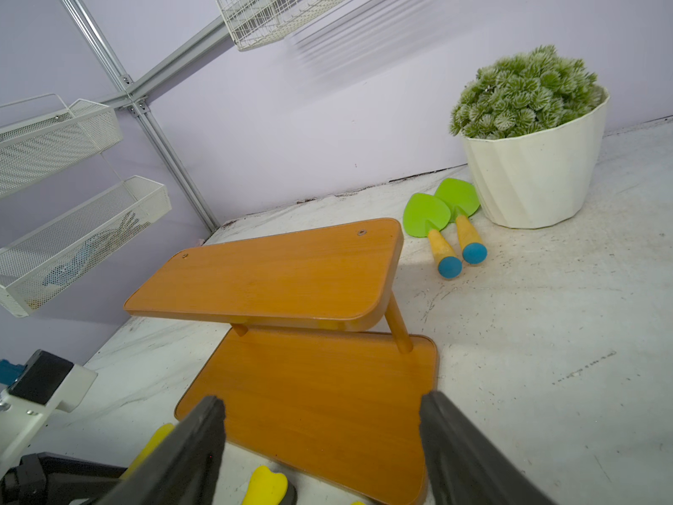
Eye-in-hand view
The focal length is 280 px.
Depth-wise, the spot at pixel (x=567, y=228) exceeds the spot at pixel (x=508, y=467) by 11.2 inches.
